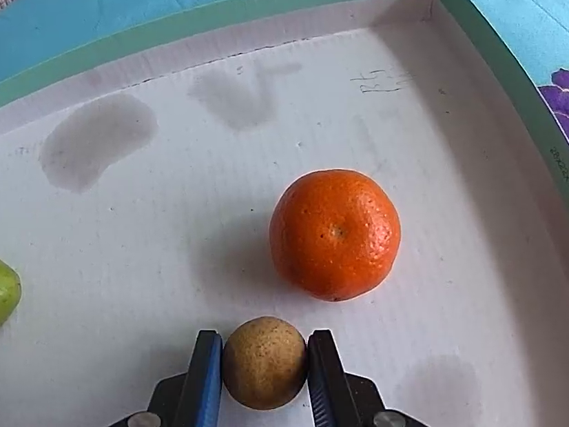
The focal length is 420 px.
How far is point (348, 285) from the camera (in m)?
0.119
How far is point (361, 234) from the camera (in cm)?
11.4
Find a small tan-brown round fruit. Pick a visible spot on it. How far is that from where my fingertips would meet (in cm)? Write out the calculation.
Where the fingertips would meet: pixel (263, 351), depth ≈ 12.9 cm
Small tan-brown round fruit: pixel (263, 363), depth ≈ 11.2 cm
Ahead = object depth - fingertip depth = 11.2 - 12.9 = -1.7 cm
Right of the fingertips ≈ 0.0 cm
Down from the fingertips ≈ -0.2 cm
Total distance = √(ahead² + right² + down²) = √((-1.7)² + 0.0² + (-0.2)²) = 1.7 cm
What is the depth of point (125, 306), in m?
0.149
